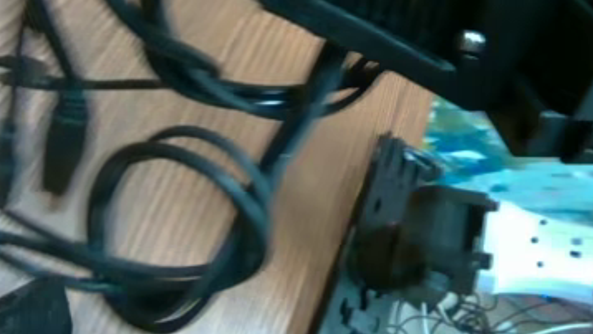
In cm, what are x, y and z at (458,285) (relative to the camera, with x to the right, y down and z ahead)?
(12.3, 8.9, 40.8)

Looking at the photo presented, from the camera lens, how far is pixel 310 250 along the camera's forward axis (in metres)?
0.541

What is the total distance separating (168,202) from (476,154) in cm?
97.7

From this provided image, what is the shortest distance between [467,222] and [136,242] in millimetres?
268

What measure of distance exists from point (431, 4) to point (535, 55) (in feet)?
0.114

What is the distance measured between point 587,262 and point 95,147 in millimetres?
394

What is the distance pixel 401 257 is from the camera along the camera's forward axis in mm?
434

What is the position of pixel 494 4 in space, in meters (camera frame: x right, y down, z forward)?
(0.054, -0.045, 0.141)

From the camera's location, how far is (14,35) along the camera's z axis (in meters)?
0.448

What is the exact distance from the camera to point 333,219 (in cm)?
56.4

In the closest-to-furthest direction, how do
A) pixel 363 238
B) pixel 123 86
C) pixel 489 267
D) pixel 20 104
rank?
pixel 489 267 < pixel 20 104 < pixel 123 86 < pixel 363 238

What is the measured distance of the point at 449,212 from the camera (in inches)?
16.69

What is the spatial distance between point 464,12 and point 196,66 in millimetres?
79

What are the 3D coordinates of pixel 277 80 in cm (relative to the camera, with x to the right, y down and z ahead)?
(-1.9, -9.3, 57.0)

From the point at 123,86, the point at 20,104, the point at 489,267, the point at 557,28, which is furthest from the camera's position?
the point at 123,86

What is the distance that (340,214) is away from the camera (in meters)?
0.569

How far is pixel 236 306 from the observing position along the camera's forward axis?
48.9 centimetres

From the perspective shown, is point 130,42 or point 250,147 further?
point 250,147

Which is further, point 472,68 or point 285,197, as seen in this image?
point 285,197

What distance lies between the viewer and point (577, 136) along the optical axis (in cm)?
14.6

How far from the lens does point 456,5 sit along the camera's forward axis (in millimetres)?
148

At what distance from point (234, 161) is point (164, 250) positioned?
0.103 metres
